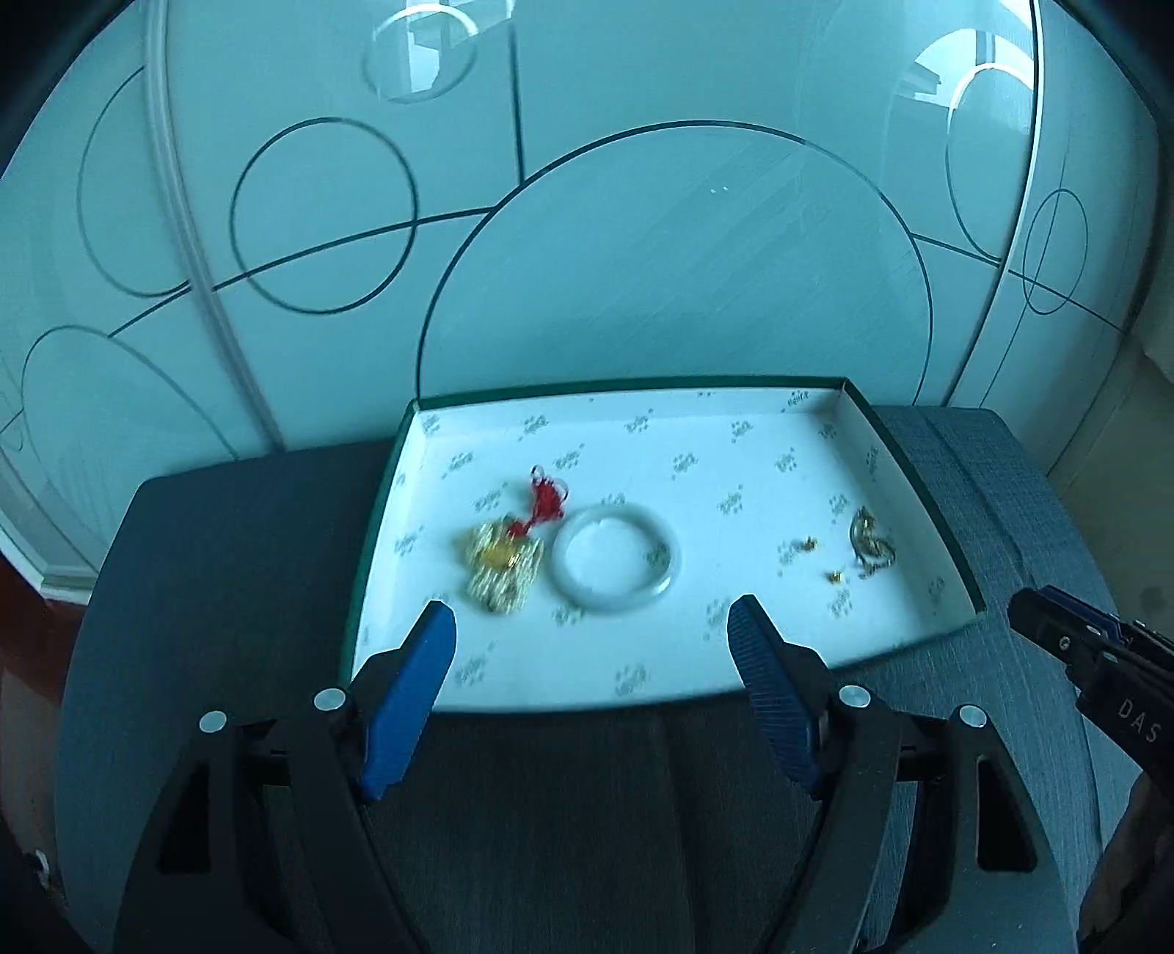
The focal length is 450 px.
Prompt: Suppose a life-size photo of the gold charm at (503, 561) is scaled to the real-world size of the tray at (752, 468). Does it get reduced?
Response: no

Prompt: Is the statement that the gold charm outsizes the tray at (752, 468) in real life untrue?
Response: yes

